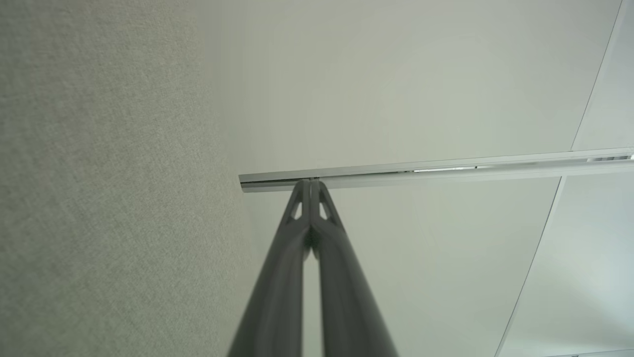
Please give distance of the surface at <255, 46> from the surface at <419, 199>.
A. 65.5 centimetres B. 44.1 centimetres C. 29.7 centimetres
A. 65.5 centimetres
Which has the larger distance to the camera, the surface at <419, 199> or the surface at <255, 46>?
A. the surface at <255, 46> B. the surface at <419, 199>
B. the surface at <419, 199>
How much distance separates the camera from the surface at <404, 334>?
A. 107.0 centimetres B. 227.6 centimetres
A. 107.0 centimetres
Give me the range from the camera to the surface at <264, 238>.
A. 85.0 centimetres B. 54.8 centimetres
A. 85.0 centimetres
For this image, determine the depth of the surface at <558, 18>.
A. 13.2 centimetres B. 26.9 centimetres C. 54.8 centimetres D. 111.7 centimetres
C. 54.8 centimetres
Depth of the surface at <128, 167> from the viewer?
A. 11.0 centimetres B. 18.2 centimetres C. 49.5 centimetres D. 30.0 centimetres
B. 18.2 centimetres
